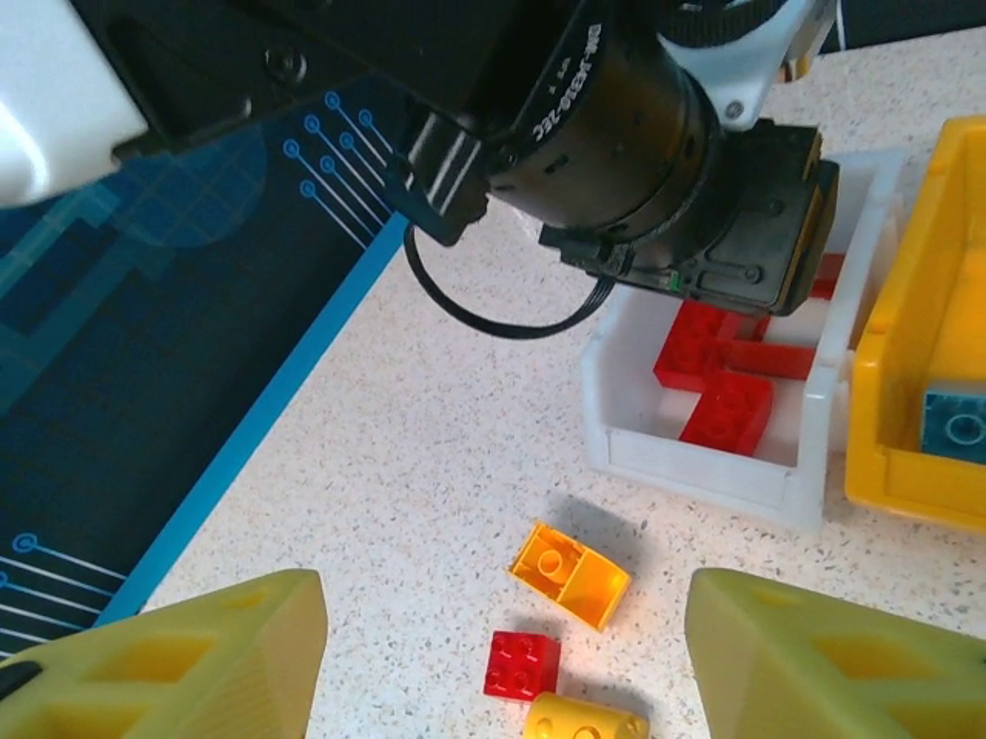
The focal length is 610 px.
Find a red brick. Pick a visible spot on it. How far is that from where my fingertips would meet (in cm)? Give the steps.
Where the fingertips would meet: at (504, 599), depth ~ 9.3 cm
Red brick: at (521, 665), depth ~ 30.5 cm
Ahead = object depth - fingertip depth = 30.5 - 9.3 = 21.2 cm
Right of the fingertips ~ 1.2 cm
Down from the fingertips ~ 11.3 cm
Distance = sqrt(ahead**2 + right**2 + down**2) = sqrt(21.2**2 + 1.2**2 + 11.3**2) = 24.1 cm
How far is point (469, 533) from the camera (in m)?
0.390
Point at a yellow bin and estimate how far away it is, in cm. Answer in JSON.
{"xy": [902, 385], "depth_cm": 26.3}
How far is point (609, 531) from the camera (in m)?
0.340
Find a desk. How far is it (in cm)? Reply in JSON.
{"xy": [416, 462], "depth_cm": 45.3}
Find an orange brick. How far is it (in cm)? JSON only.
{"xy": [570, 573], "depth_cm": 30.3}
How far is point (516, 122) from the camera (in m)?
0.129
